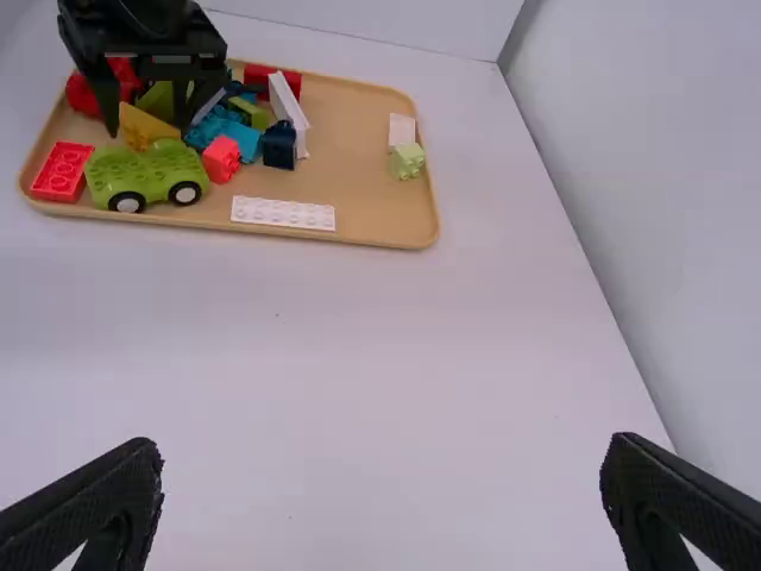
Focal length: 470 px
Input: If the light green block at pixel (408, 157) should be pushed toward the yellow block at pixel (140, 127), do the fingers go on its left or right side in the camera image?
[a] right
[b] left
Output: a
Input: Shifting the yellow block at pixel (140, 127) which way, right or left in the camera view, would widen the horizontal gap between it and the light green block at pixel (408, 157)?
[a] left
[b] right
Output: a
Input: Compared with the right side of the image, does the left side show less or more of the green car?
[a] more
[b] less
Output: a
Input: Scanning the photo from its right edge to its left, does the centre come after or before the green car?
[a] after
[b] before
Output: b
